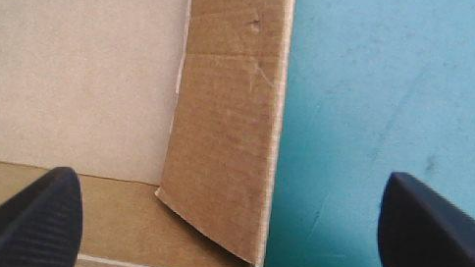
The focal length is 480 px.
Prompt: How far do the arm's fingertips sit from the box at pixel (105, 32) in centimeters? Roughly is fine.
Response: roughly 21 cm

